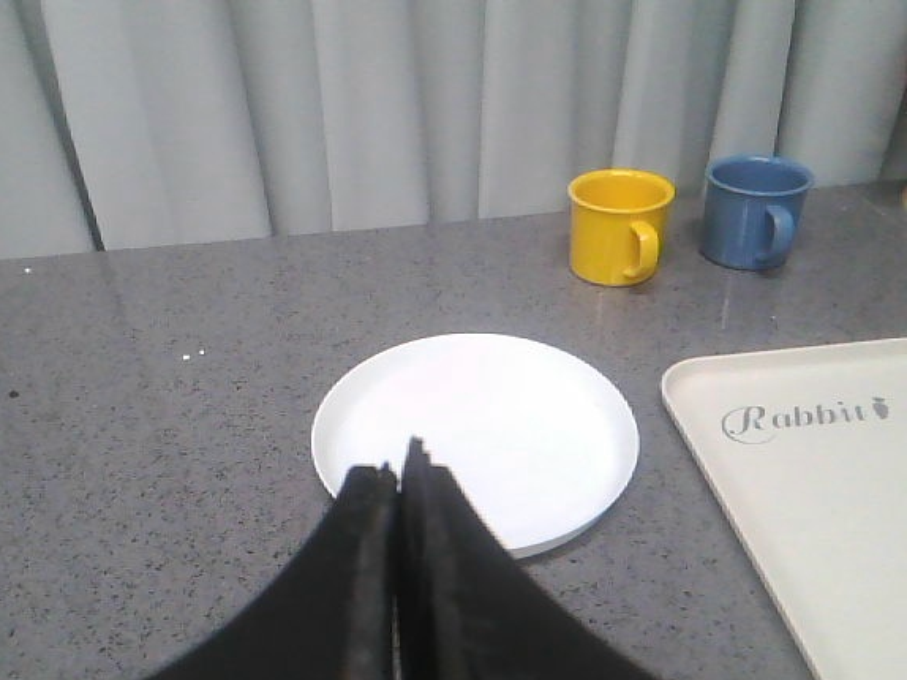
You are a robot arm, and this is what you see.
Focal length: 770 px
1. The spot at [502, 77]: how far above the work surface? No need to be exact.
Its height is 13 centimetres.
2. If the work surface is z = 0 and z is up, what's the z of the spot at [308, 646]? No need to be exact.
It's 25 centimetres up.
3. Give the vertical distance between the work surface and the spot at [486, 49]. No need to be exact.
Its height is 15 centimetres.
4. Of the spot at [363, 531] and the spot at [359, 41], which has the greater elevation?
The spot at [363, 531] is higher.
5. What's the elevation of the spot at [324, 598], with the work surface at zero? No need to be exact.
It's 25 centimetres up.
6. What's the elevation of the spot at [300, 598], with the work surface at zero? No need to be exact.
Its height is 25 centimetres.
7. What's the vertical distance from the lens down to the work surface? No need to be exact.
It's 31 centimetres up.
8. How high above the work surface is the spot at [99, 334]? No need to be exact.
It's 0 centimetres up.
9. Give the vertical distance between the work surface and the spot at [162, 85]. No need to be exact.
It's 14 centimetres up.
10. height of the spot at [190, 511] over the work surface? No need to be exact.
It's 0 centimetres up.
